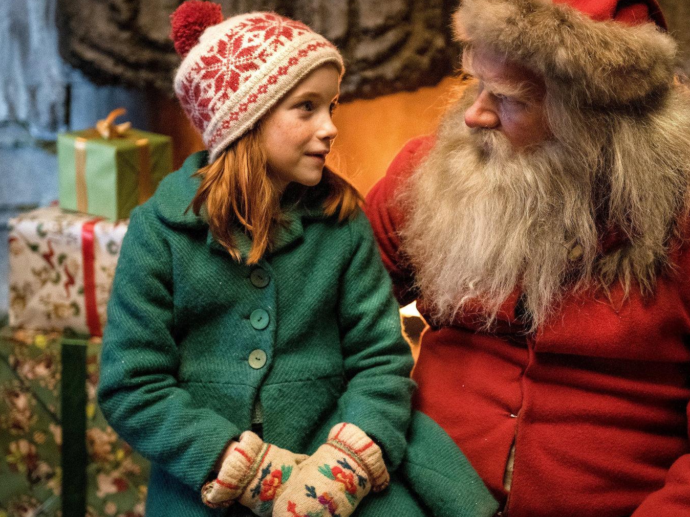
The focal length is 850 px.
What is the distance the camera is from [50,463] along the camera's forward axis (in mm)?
1973

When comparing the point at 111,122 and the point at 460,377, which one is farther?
the point at 111,122

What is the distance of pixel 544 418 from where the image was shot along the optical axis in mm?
1411

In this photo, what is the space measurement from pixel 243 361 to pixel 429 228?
0.42 metres

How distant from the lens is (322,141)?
4.50 feet

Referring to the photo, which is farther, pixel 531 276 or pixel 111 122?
pixel 111 122

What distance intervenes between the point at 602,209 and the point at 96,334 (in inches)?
44.3

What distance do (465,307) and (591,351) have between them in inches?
9.3

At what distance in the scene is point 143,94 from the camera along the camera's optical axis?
2347mm

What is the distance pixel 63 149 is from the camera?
1.95m

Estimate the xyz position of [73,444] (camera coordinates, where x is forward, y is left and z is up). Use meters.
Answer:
(1.95, 0.61, -0.42)

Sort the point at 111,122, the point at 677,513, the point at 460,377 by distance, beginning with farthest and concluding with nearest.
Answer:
the point at 111,122 > the point at 460,377 > the point at 677,513

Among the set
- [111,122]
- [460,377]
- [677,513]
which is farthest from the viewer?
[111,122]

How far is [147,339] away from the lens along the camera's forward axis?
4.35ft

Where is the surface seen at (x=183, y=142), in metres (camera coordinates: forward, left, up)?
(2.44, 0.46, 0.33)

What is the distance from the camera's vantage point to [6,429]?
197 centimetres

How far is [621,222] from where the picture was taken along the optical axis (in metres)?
1.37

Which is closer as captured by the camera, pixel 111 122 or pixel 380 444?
pixel 380 444

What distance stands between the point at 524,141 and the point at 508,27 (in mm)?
216

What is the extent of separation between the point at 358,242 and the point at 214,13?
0.45 metres

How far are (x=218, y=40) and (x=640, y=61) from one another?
0.66 metres

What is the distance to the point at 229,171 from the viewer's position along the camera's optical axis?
136 cm

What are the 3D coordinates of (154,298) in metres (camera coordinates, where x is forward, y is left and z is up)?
(1.35, 0.30, -0.06)
